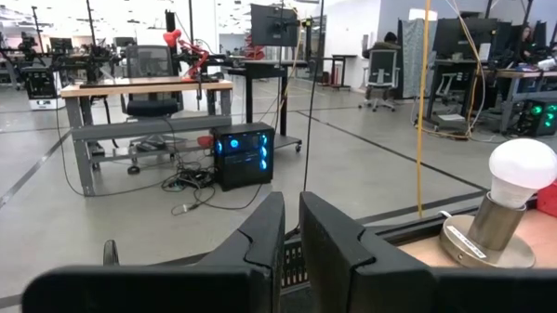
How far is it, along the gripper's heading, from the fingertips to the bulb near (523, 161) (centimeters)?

About 19.4 cm along the axis.

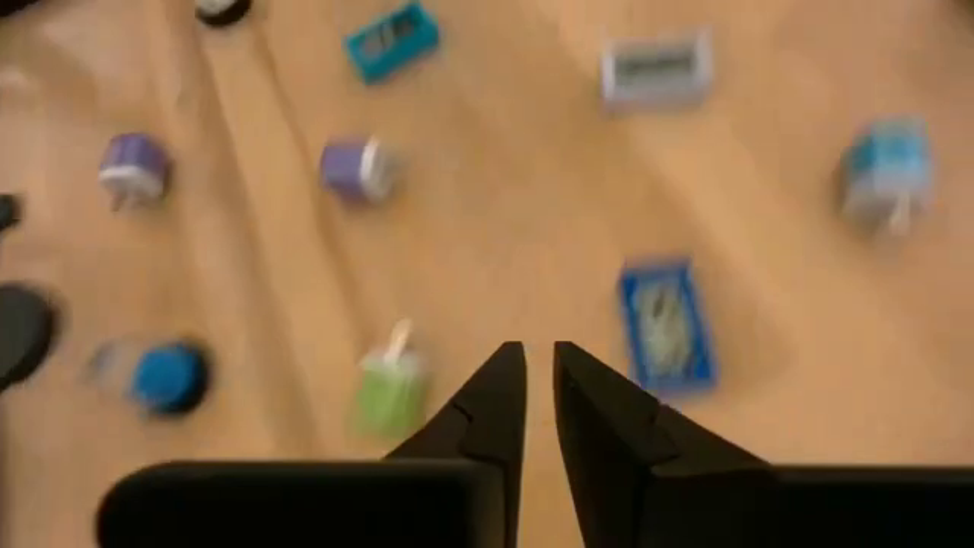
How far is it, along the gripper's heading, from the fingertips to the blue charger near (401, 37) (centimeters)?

About 28.0 cm along the axis.

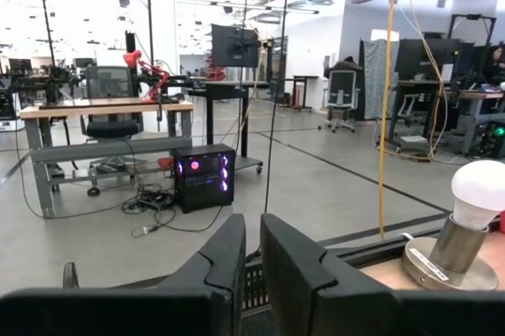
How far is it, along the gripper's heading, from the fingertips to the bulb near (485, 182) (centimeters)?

About 19.5 cm along the axis.

